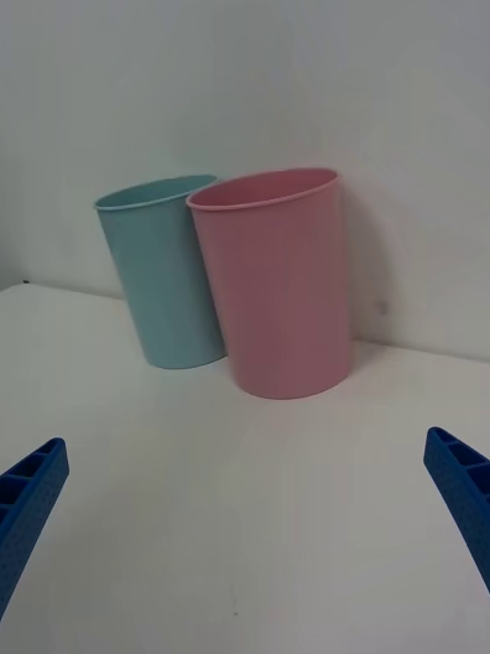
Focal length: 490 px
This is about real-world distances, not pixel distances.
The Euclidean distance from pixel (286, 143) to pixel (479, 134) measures 21.2 cm.
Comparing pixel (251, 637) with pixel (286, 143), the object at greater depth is pixel (286, 143).
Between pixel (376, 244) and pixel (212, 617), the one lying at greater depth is pixel (376, 244).
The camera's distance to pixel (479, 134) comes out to 44.1 cm.
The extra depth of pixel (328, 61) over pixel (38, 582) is 11.1 cm.
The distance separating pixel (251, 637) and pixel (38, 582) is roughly 17.7 cm.
